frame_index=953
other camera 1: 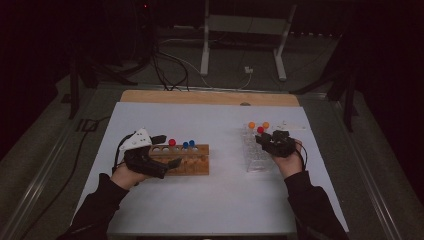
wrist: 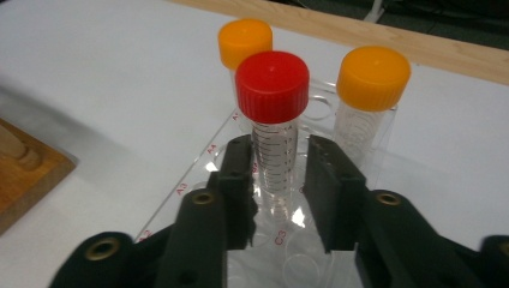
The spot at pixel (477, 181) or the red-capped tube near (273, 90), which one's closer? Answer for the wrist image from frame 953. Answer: red-capped tube near (273, 90)
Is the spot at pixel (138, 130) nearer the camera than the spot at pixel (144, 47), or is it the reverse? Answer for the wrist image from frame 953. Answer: spot at pixel (138, 130)
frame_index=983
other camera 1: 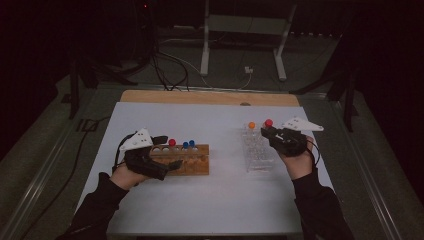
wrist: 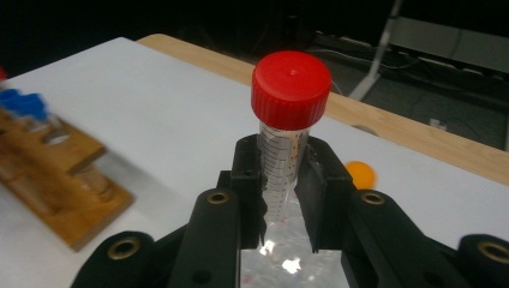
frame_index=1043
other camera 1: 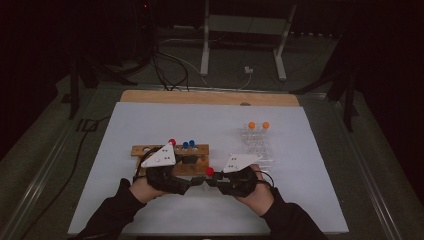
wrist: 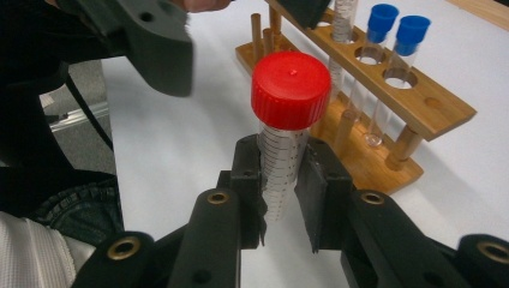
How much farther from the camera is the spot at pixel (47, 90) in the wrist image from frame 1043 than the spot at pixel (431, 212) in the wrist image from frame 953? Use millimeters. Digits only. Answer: 123
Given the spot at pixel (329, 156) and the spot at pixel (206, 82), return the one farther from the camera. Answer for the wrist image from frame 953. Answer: spot at pixel (206, 82)
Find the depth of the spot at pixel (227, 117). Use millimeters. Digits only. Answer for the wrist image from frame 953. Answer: 237
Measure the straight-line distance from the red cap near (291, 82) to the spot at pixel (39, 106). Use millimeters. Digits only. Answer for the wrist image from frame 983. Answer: 235
